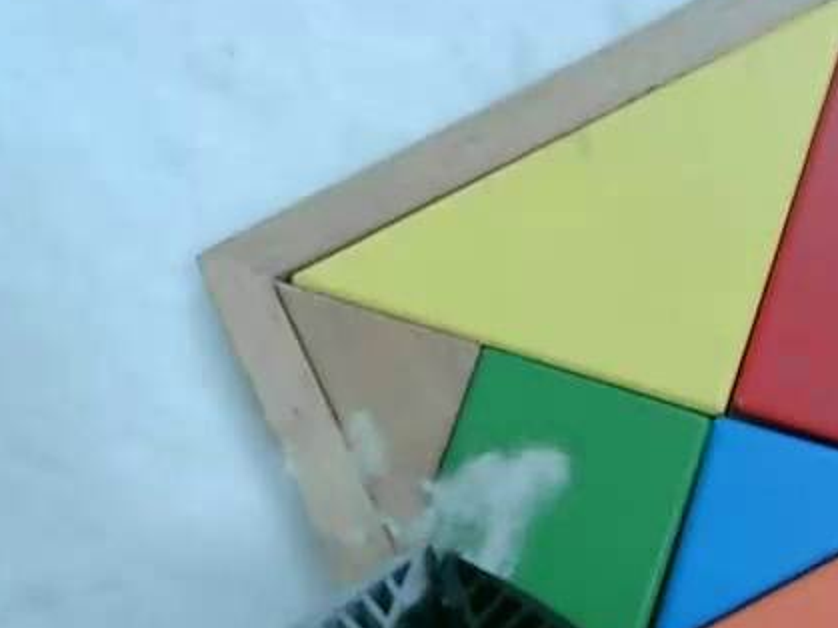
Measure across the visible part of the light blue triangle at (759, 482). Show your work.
Real span ≈ 2.3 cm
Endpoints: (726, 420), (805, 568)
Apparent span = √((805 − 726)² + (568 − 420)²) = 168 px
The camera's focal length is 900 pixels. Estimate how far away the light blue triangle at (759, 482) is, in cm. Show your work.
Distance = focal length × real span / apparent span = 900 × 2.3 / 168 = 12.3 cm
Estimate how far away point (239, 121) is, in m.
0.153
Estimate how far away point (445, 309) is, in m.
0.138
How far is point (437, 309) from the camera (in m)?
0.138
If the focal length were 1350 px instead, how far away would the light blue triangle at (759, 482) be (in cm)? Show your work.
Distance = focal length × real span / apparent span = 1350 × 2.3 / 168 = 18.5 cm
